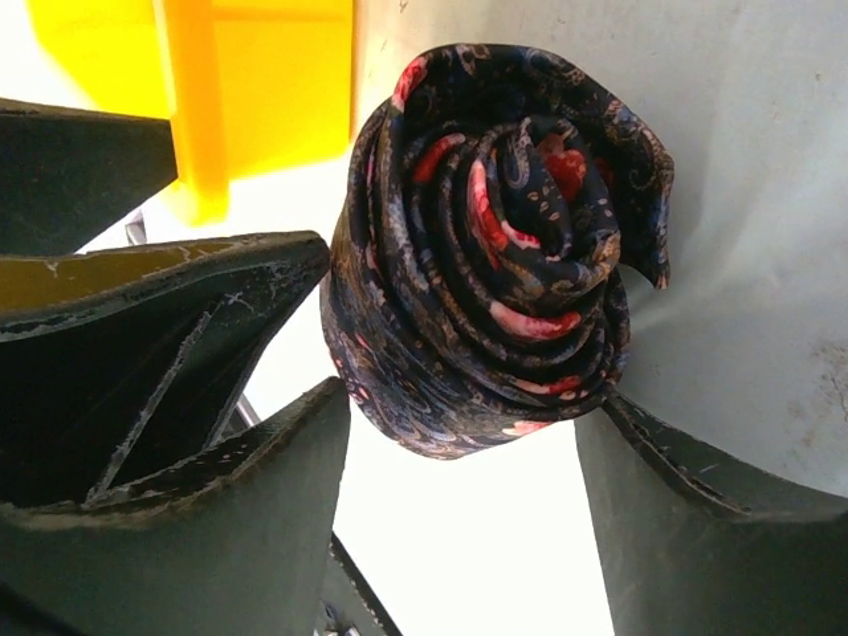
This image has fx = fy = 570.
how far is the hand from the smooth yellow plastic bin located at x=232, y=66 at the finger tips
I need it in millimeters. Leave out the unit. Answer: 107
